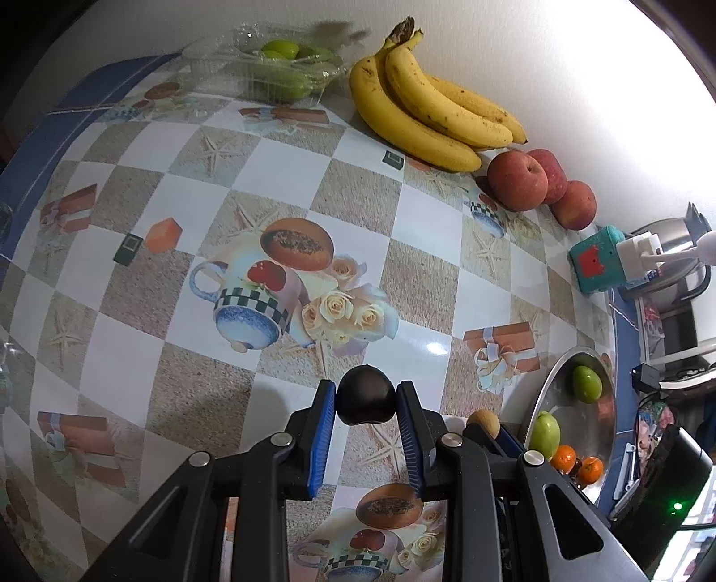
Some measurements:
distance from camera to the spot at pixel (x=494, y=305)? Use a full sentence.

The distance from the camera to the spot at pixel (x=494, y=305) is 22.9 cm.

How much distance separates the camera from the spot at pixel (x=473, y=263)? Use a full sentence.

The estimated depth of the spot at pixel (x=473, y=263) from the camera is 23.1 cm.

Which of the spot at pixel (x=305, y=240) and the spot at pixel (x=218, y=352) is at the greater distance from the camera? Use a full sentence.

Of the pair the spot at pixel (x=305, y=240) and the spot at pixel (x=218, y=352), the one farther out is the spot at pixel (x=305, y=240).

Could you check which is nearer to the camera, the spot at pixel (x=301, y=390) or the spot at pixel (x=563, y=209)? Use a full sentence.

Weighing the spot at pixel (x=301, y=390) against the spot at pixel (x=563, y=209) for camera distance, the nearer is the spot at pixel (x=301, y=390).

i need the depth for the spot at pixel (x=362, y=347)
Use a full sentence.

Measured from the camera, the spot at pixel (x=362, y=347) is 18.4 cm away.

how far between the spot at pixel (x=563, y=209) and the spot at pixel (x=305, y=240)
Use a full sentence.

The segment joining the spot at pixel (x=563, y=209) and the spot at pixel (x=305, y=240) has a length of 36.3 cm.

